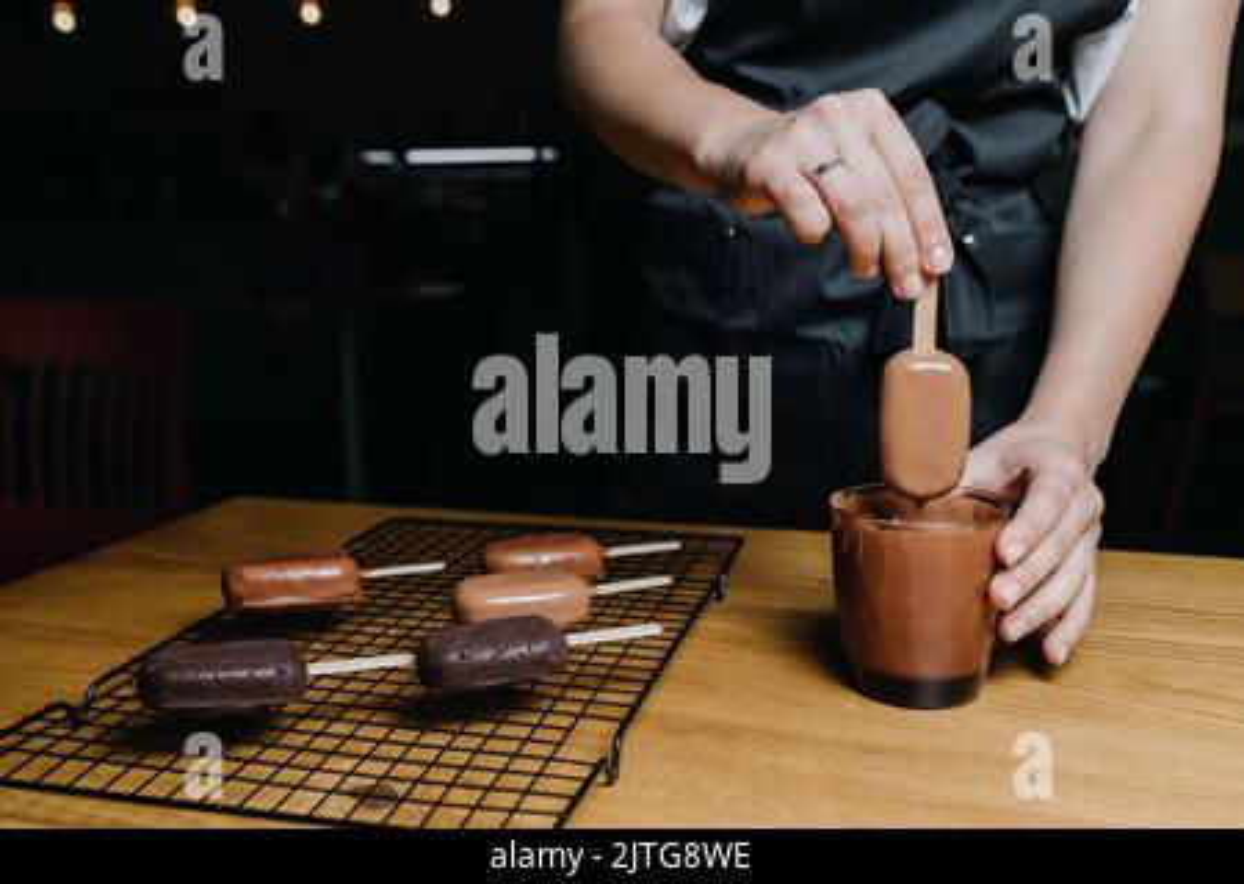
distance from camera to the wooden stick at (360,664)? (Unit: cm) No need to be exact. 88 centimeters
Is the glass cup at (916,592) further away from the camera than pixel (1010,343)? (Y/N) N
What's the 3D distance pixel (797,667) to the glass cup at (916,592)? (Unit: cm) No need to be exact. 9 centimeters
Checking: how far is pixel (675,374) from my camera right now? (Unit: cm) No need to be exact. 128 centimeters
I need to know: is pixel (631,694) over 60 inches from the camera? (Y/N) N
